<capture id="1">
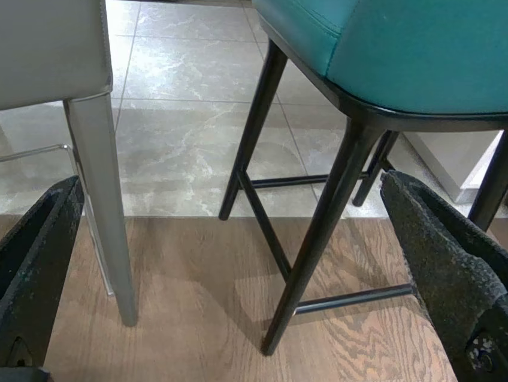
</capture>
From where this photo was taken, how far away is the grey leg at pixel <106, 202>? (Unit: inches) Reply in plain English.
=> The depth of the grey leg at pixel <106, 202> is 19.8in.
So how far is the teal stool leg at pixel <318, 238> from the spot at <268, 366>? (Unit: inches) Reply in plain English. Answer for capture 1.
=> The vector from the teal stool leg at pixel <318, 238> to the spot at <268, 366> has a length of 12.7in.
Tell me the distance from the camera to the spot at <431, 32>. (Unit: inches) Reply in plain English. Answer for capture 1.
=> The distance from the camera to the spot at <431, 32> is 13.8in.
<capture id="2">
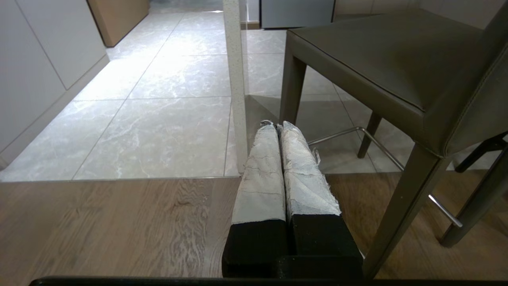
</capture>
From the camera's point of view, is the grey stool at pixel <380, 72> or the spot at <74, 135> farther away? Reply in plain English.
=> Depth comparison of the spot at <74, 135> and the grey stool at pixel <380, 72>: the farther is the spot at <74, 135>.
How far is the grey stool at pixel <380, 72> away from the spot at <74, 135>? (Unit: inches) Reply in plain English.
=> The grey stool at pixel <380, 72> and the spot at <74, 135> sit about 50.3in from each other.
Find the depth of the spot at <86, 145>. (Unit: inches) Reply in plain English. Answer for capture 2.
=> The depth of the spot at <86, 145> is 44.0in.
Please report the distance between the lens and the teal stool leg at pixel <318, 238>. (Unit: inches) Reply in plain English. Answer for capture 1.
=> The camera sees the teal stool leg at pixel <318, 238> at a depth of 22.3in.
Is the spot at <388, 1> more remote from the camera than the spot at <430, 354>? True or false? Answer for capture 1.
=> false
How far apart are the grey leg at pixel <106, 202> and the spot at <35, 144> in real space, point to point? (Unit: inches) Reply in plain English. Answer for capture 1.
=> The segment joining the grey leg at pixel <106, 202> and the spot at <35, 144> has a length of 29.5in.
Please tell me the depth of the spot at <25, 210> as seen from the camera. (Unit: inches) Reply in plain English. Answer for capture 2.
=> The camera's distance to the spot at <25, 210> comes out to 34.5in.
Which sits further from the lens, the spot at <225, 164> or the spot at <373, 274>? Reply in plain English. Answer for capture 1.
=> Measured from the camera, the farther of the spot at <373, 274> and the spot at <225, 164> is the spot at <225, 164>.
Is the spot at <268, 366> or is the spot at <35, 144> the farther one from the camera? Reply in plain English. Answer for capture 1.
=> Measured from the camera, the farther of the spot at <268, 366> and the spot at <35, 144> is the spot at <35, 144>.
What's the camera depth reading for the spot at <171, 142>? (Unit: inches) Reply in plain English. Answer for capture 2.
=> The distance from the camera to the spot at <171, 142> is 44.4in.
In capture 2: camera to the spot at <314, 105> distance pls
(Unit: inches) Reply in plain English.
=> The camera is separated from the spot at <314, 105> by 52.3in.
